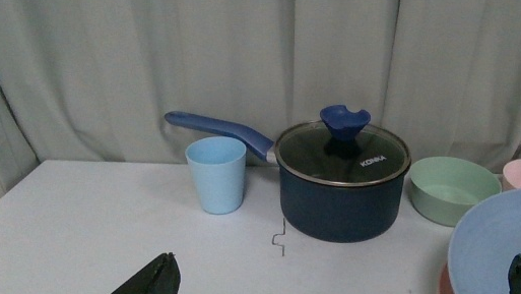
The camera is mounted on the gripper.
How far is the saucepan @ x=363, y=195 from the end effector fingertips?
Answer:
about 36.1 cm
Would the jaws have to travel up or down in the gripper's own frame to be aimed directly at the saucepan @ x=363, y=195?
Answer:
down
